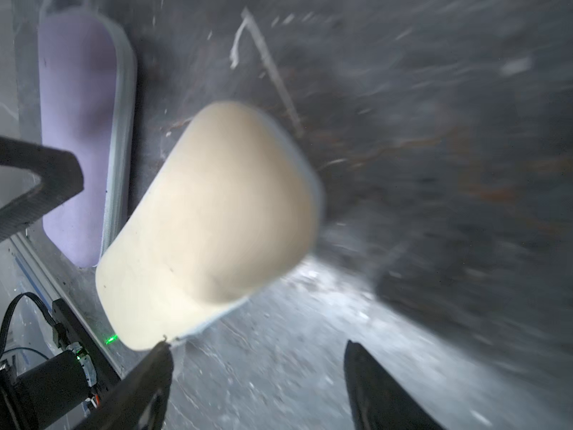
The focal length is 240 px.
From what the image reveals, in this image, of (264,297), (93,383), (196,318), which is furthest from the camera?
(93,383)

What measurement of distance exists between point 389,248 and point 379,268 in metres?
0.01

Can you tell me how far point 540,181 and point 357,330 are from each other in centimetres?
8.9

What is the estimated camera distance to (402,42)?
0.10 meters

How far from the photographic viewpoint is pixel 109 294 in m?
0.14

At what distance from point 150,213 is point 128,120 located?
3.27 inches

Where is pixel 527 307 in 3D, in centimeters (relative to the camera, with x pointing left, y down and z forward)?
(-8.7, 3.1, 9.7)

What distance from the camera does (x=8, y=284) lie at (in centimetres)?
42.1

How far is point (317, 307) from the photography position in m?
0.13

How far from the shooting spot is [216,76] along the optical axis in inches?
5.38

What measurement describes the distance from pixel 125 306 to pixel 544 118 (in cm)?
20.4

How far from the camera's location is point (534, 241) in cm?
9.3

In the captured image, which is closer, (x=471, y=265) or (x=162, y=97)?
(x=471, y=265)

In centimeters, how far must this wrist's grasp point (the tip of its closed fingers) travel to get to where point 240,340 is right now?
8.0

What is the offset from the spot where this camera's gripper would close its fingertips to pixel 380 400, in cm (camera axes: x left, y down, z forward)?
(-3.6, -0.2, -2.3)

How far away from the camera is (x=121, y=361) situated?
253mm

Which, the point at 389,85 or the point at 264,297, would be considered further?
the point at 264,297

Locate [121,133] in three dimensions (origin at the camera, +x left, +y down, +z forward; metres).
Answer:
(0.113, -0.052, 0.153)

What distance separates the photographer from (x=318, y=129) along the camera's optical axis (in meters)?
0.12

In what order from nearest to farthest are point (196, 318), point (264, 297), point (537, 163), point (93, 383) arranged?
1. point (537, 163)
2. point (196, 318)
3. point (264, 297)
4. point (93, 383)

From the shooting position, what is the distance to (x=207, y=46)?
0.444ft

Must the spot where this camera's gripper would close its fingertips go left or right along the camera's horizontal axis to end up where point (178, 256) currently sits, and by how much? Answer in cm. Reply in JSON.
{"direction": "left", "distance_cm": 4.1}

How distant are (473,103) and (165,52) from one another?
0.17 meters

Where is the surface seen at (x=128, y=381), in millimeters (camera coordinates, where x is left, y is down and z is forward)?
(48, 47, 68)

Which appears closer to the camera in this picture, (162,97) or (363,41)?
(363,41)

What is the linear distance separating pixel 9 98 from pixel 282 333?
1.666 feet

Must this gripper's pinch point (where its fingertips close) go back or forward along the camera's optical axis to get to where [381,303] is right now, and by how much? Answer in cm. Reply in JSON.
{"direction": "forward", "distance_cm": 2.4}
